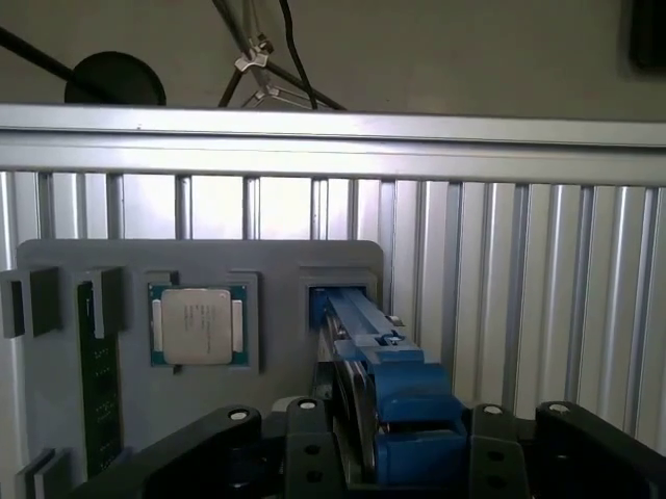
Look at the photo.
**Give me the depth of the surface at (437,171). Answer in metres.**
Roughly 0.25 metres.

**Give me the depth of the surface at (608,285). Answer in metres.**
Roughly 0.26 metres.

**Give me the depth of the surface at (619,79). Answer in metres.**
Roughly 1.09 metres.

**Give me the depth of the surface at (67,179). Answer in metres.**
Roughly 0.24 metres.

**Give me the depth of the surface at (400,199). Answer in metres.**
Roughly 0.25 metres.

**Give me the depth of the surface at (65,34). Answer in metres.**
Roughly 1.05 metres.

